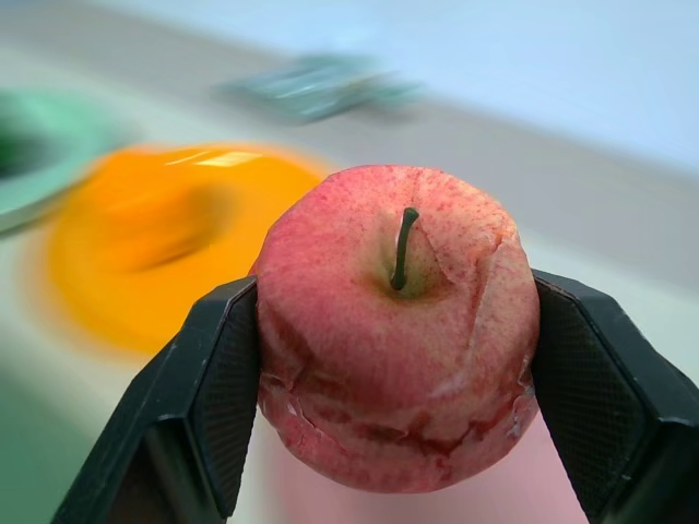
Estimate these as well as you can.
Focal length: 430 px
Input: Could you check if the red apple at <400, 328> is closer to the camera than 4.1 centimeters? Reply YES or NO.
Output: NO
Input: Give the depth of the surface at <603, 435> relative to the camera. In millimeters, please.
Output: Approximately 65 millimeters.
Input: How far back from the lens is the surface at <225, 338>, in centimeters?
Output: About 7.1 centimeters.
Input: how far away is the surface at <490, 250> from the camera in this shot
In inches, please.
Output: The depth is 3.3 inches.
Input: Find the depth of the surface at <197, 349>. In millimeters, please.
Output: 67 millimeters, roughly.
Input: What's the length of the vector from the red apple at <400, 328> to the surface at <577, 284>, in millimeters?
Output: Close to 36 millimeters.
